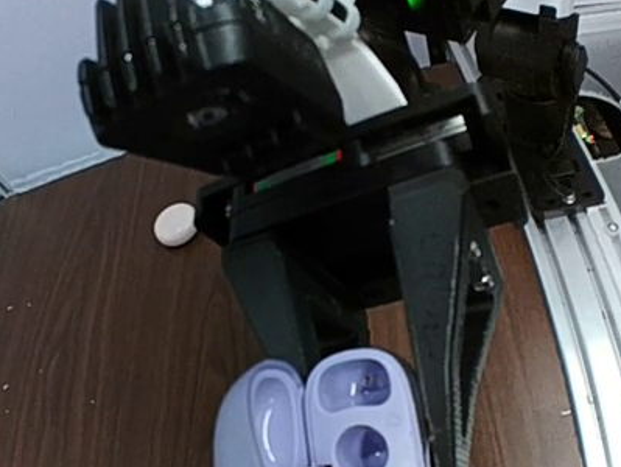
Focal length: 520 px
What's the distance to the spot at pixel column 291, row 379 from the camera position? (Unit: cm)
12.3
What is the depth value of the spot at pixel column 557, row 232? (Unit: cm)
40.9
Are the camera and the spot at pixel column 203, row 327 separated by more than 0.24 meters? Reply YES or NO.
YES
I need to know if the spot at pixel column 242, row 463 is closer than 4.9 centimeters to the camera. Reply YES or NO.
NO
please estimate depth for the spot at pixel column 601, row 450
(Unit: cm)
30.0
